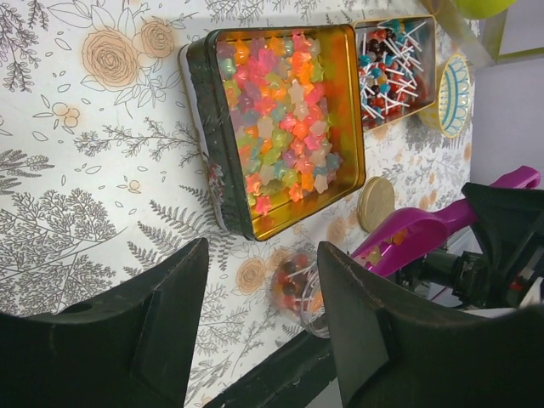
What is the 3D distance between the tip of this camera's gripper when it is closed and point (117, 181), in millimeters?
158

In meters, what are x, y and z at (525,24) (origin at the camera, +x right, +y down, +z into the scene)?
(0.502, -0.352, 0.636)

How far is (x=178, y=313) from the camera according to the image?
0.331 feet

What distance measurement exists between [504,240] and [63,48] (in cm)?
37.3

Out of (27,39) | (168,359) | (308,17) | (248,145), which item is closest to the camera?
(168,359)

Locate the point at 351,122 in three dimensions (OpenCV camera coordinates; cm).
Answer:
(9.6, -9.3, 36.9)

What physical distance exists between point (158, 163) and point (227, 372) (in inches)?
9.30

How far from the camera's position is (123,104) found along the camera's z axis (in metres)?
0.248

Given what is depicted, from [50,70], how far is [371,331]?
24.6 cm

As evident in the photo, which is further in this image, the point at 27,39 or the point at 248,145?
the point at 248,145

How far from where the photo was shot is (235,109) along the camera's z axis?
11.46 inches

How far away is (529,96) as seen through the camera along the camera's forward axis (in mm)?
662

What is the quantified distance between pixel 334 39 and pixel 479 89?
0.554m

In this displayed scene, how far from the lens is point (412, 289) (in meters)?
0.616

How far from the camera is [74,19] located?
22.0cm

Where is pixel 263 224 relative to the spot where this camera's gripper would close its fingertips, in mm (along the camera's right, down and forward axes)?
(0, -1, 174)

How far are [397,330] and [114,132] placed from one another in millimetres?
244

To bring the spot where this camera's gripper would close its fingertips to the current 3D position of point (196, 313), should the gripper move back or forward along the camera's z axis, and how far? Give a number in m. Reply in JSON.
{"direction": "back", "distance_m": 0.023}

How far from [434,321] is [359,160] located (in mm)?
329

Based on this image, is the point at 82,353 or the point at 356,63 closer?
the point at 82,353

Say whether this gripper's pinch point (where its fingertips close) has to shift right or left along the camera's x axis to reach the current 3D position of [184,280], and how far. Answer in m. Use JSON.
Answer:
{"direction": "left", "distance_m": 0.025}

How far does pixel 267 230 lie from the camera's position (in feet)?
0.998

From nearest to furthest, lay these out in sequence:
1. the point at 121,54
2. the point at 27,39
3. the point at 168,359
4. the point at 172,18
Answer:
the point at 168,359 → the point at 27,39 → the point at 121,54 → the point at 172,18

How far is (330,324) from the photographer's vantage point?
0.122 meters

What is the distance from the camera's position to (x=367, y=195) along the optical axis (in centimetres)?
46.7

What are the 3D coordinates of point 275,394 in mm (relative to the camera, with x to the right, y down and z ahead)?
(13, 237, 418)

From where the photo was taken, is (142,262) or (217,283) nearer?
(142,262)
